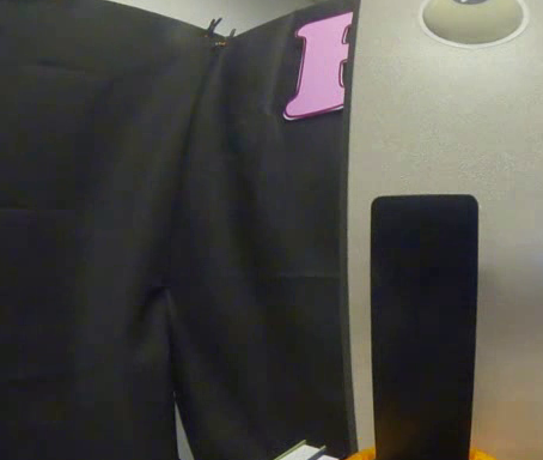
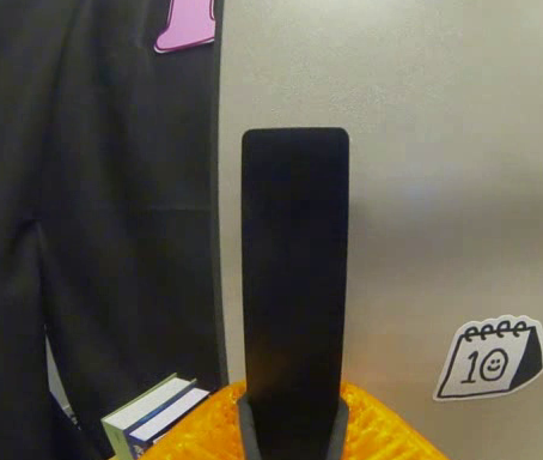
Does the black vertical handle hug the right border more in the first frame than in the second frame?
yes

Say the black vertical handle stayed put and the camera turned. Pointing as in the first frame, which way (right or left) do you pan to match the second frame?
right

